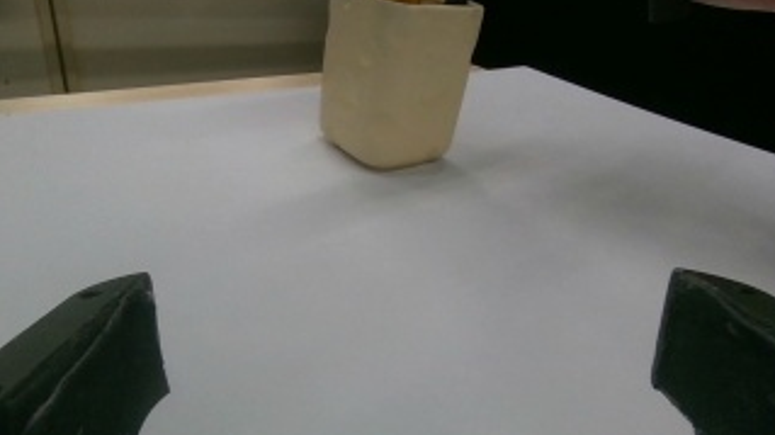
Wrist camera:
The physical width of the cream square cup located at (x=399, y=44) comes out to 9.8cm.
